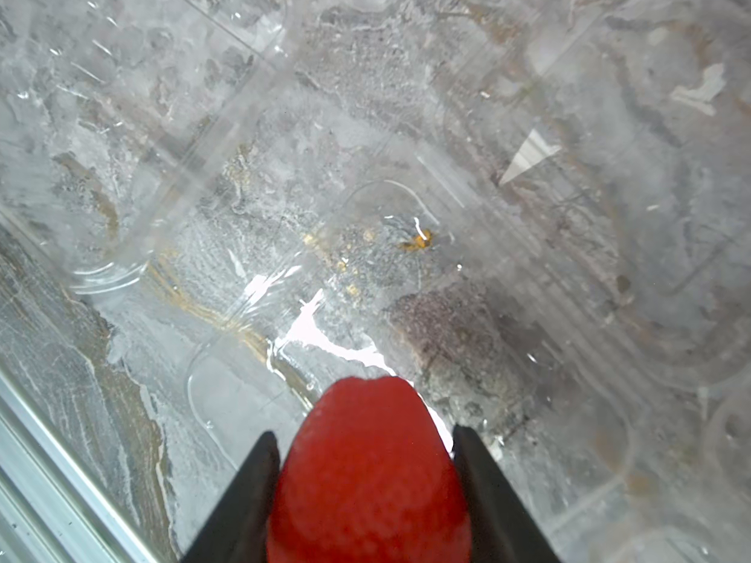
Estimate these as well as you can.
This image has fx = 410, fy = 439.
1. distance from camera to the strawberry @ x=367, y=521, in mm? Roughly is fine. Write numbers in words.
sixty-eight millimetres
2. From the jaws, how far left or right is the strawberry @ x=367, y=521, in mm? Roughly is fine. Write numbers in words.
left: one millimetre
